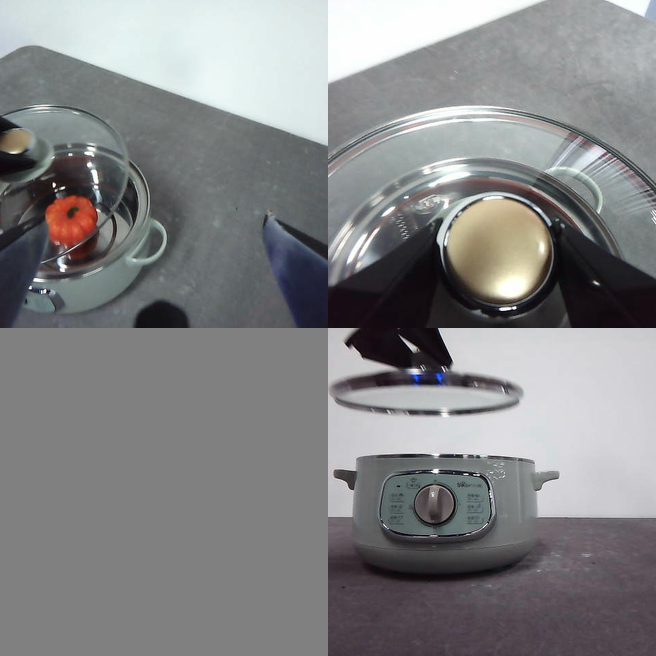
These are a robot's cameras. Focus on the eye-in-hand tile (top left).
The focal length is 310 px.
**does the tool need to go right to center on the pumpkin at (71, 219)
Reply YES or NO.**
NO.

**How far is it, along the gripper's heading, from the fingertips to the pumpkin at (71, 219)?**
Approx. 28.0 cm.

